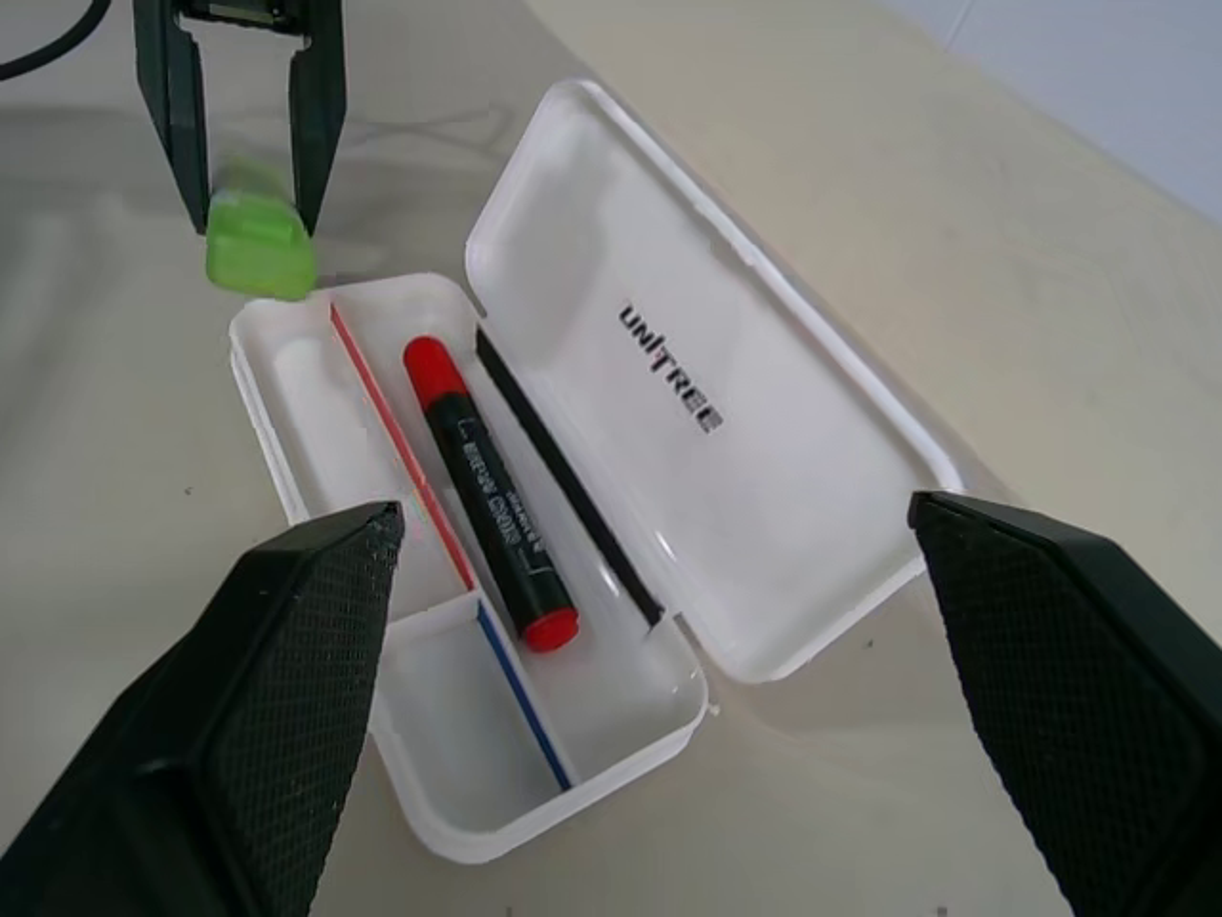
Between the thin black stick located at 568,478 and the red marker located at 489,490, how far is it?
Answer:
I'd say 3.2 cm.
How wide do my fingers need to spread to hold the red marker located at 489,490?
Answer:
Just about 1.8 cm.
